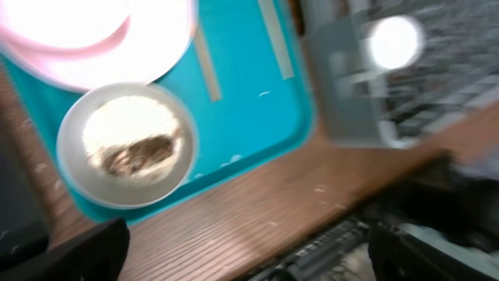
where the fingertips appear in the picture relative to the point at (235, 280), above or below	above
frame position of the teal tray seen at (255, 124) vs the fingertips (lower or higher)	higher
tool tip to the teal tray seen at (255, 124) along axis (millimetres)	240
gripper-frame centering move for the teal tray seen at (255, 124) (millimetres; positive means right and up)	[7, -56]
